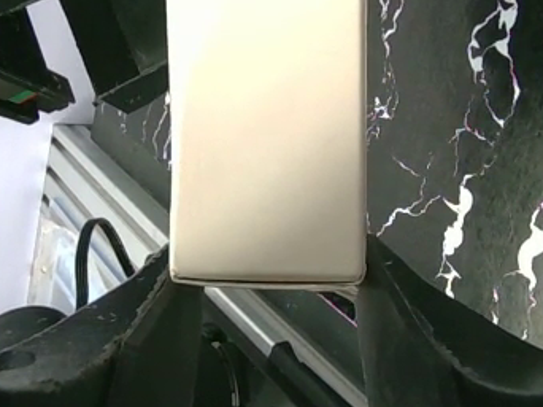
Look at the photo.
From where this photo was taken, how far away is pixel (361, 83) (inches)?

It's 4 inches away.

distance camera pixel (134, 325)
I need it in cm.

Its depth is about 9 centimetres.

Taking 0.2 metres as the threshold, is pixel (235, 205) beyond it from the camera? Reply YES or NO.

NO.

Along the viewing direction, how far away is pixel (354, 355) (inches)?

The camera is 12 inches from pixel (354, 355).

